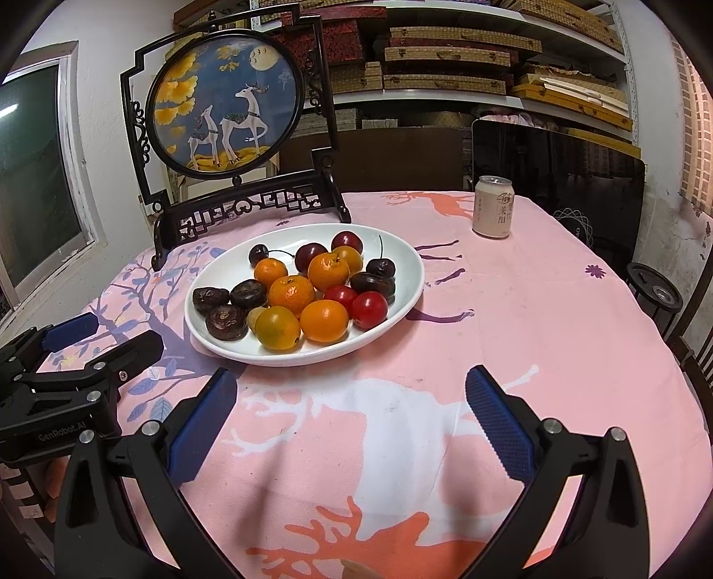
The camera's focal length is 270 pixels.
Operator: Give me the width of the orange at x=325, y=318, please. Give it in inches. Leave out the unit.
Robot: 1.5
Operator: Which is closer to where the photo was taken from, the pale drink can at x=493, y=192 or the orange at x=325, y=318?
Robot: orange
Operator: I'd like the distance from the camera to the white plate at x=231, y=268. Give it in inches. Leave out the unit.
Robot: 13.2
